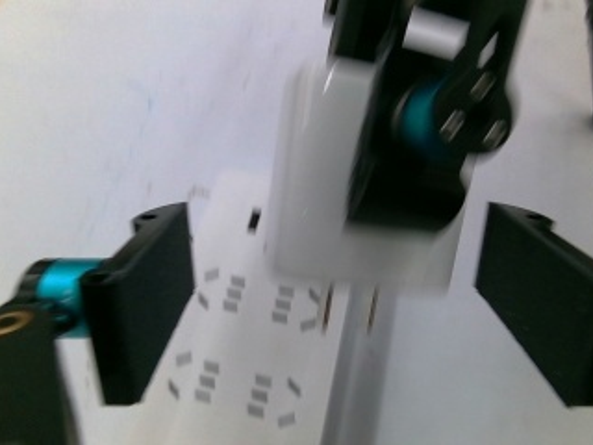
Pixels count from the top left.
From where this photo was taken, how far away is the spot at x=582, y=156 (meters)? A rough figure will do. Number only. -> 0.26
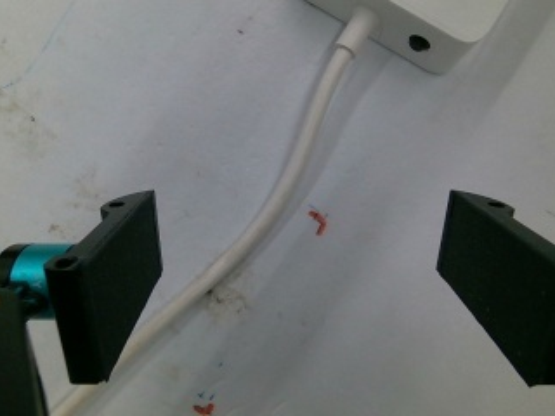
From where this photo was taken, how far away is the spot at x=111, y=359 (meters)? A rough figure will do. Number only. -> 0.08
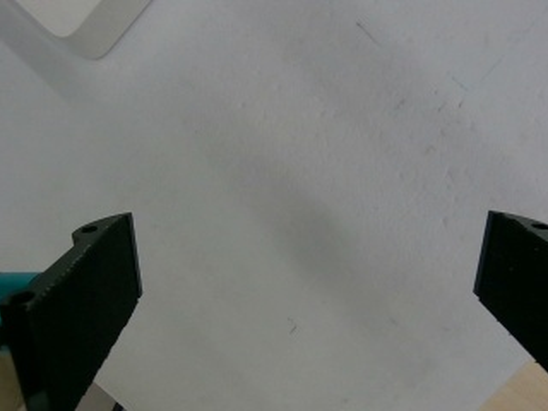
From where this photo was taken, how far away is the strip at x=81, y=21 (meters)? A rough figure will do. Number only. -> 0.16
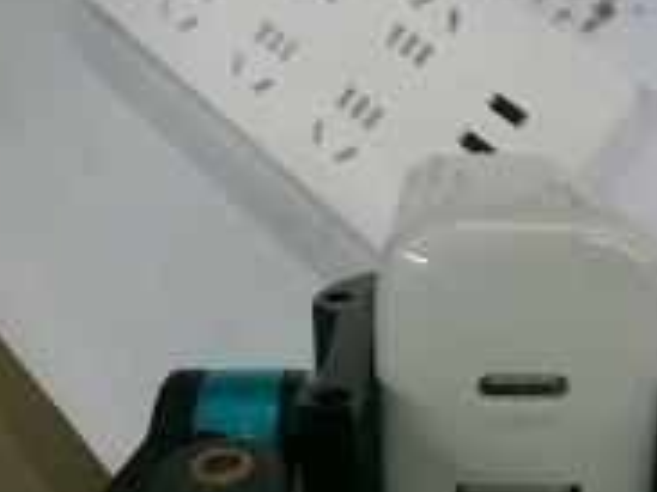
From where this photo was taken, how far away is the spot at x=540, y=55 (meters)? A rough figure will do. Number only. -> 0.23
